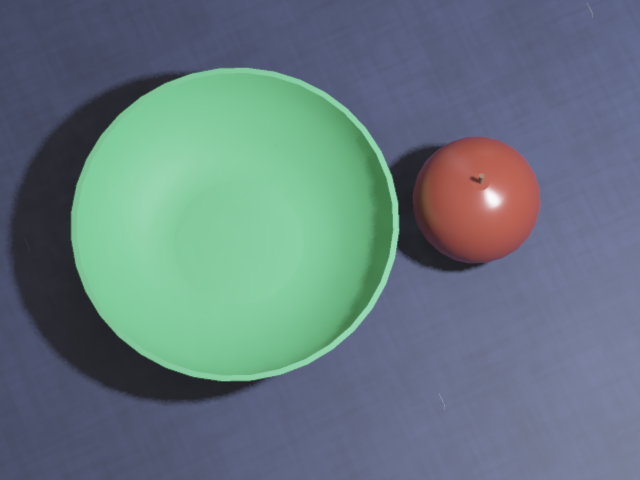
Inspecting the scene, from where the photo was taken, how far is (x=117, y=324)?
1.125 metres

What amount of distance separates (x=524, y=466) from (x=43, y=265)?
0.961 feet

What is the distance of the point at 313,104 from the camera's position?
1168 millimetres

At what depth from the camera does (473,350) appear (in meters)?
1.163

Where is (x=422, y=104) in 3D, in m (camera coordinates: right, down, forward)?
(0.059, -0.079, 1.205)

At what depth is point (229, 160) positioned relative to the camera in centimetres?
119.1

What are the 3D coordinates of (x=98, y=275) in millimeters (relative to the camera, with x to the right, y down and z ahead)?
(-122, 20, 1145)

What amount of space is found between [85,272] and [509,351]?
0.240 m

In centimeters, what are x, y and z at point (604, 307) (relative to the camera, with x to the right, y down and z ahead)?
(16.0, 3.8, 117.0)

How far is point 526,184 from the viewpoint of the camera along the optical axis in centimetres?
113.2

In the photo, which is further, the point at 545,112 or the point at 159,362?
the point at 545,112

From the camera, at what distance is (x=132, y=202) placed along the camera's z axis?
1.175 m

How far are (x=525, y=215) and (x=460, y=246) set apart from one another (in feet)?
0.128

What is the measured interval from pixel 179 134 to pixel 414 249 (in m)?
0.149

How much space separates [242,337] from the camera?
115.6 centimetres

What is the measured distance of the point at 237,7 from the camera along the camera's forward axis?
122.3cm

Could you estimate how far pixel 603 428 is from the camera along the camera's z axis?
45.27 inches

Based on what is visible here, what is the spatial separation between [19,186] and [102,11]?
117 millimetres
